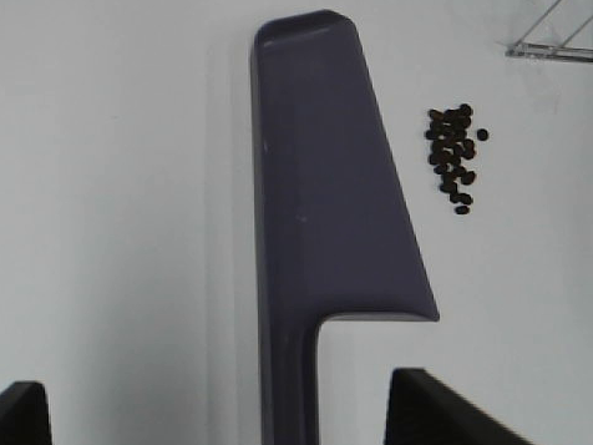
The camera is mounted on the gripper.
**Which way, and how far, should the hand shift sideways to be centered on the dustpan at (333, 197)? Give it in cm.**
right by 8.3 centimetres

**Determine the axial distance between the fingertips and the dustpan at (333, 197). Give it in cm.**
28.4 centimetres

